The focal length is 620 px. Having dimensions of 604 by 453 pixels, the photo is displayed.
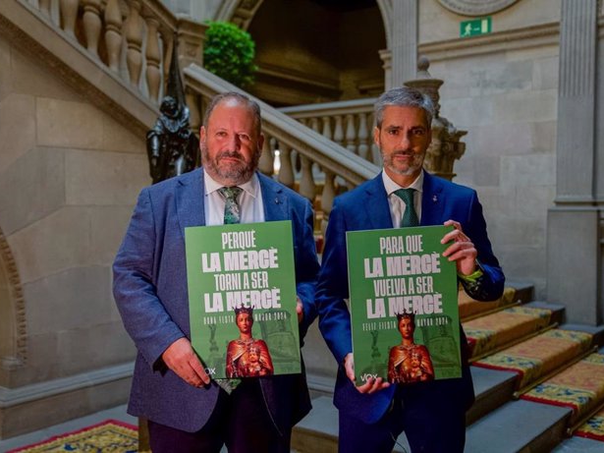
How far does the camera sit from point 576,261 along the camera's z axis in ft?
20.2

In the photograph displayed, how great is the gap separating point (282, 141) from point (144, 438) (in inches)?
90.4

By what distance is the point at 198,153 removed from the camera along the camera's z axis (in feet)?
13.3

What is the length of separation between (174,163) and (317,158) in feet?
4.11

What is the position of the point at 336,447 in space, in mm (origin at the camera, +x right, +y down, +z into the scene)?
(186, 1197, 3355)

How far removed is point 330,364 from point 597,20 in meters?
4.41

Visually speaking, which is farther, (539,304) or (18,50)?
(539,304)

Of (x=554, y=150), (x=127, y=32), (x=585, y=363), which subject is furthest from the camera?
(x=554, y=150)

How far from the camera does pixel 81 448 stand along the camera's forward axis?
11.8 feet

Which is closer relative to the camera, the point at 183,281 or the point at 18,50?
the point at 183,281

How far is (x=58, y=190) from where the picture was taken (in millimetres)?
3975

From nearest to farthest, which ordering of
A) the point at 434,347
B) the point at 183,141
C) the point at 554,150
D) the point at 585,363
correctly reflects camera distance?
the point at 434,347
the point at 183,141
the point at 585,363
the point at 554,150

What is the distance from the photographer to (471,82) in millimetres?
6798

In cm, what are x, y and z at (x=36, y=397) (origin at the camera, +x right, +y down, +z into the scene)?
(-166, 107, 385)

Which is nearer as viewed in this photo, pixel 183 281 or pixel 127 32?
pixel 183 281

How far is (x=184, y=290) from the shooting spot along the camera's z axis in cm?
169

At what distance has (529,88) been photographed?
6.46 m

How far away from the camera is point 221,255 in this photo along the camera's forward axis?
1.58 meters

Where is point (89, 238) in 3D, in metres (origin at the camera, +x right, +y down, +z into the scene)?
(-1.44, 0.08, 4.17)

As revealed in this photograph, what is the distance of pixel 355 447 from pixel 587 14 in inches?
221

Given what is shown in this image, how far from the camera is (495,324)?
5220 millimetres

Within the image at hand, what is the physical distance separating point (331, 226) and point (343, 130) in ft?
20.9

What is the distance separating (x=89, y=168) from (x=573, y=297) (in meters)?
4.74
